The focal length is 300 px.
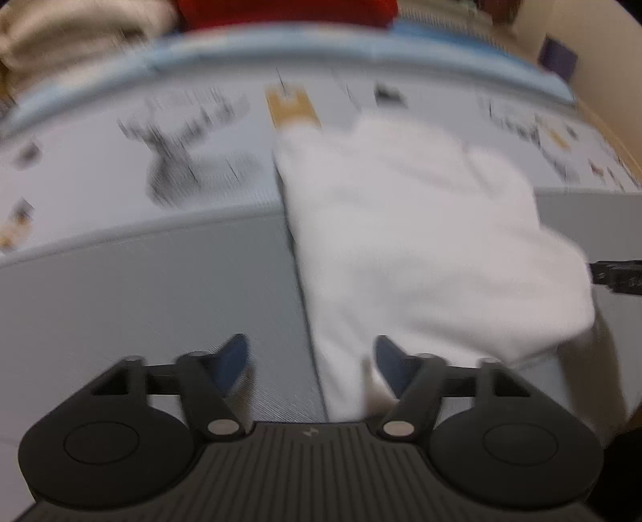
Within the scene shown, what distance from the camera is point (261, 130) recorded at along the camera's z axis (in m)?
0.32

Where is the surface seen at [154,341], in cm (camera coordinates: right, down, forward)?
(-11.7, 5.3, 19.2)

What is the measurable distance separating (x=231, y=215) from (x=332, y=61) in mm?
419

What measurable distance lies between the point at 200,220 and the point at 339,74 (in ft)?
1.22

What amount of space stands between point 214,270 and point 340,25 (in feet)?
2.42

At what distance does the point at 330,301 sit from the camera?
196mm

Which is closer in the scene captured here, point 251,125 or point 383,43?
point 251,125

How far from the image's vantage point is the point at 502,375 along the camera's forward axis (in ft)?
0.26

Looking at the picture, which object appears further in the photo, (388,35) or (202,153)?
(388,35)

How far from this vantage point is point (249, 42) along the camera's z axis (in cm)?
46.8

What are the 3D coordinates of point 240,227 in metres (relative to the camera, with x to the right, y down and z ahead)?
(-0.063, -0.035, 0.249)

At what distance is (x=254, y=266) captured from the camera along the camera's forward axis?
23.1cm

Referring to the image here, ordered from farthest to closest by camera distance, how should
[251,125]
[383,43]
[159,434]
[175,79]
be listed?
[383,43]
[175,79]
[251,125]
[159,434]

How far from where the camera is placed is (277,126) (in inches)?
13.02

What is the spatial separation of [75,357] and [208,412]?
200 mm

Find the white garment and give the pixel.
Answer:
(421, 240)

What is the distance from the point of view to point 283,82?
0.40 m

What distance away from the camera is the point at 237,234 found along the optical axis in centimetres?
24.5

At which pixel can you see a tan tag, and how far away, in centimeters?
(292, 108), 35.7 centimeters
